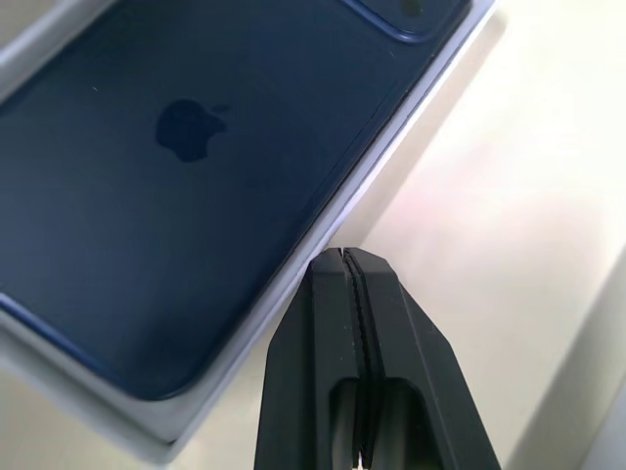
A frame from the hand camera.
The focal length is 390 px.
Estimate the distance from the camera to the surface at [393, 198].
Approximately 11.0 cm.
What is the direct line distance between the surface at [101, 400] and the surface at [294, 196]?
Approximately 6.0 cm.
Let me know whether the surface at [577, 277] is farther from the camera than 28 cm. Return a boolean.
False
How far back from the lens is the surface at [294, 196]?
Approximately 9.2 cm.
How far into the scene is the surface at [286, 350], counting from the camera?
Approximately 6.3 cm.
